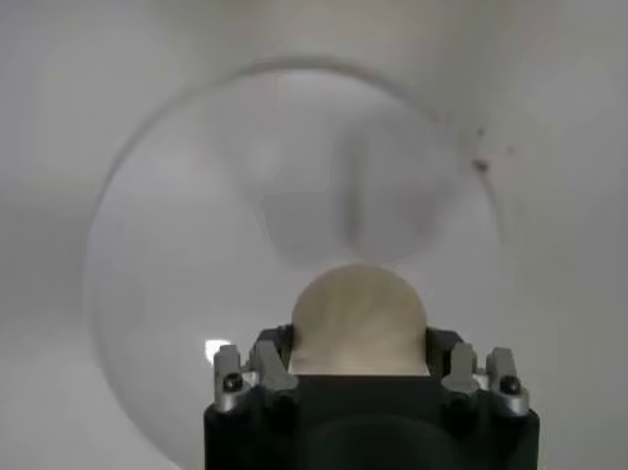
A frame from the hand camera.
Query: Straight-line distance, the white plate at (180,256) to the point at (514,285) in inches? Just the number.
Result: 10.0
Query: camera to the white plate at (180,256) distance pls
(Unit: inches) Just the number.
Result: 12.2
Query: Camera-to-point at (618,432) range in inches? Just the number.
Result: 13.1
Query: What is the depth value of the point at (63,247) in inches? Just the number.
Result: 12.3
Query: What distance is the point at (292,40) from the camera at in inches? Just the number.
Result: 12.8
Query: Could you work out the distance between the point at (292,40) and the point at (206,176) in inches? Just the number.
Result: 4.8
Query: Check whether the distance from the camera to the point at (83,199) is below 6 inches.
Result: no
